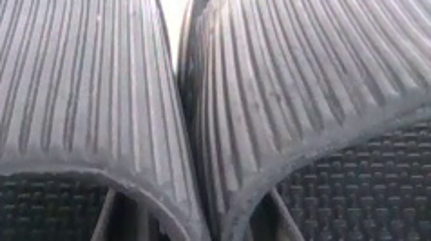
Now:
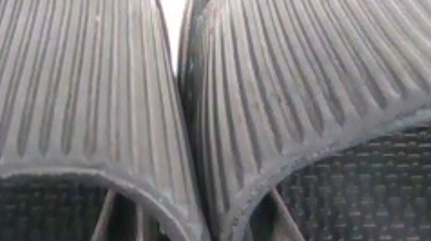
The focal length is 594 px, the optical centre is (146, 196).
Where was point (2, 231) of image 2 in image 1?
moved
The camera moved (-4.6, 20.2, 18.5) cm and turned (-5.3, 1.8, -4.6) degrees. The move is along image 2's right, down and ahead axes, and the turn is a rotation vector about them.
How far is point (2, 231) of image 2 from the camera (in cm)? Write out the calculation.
Same point in image 1: it moved, so can't triangulate
Estimated depth ≈ 11.3 cm
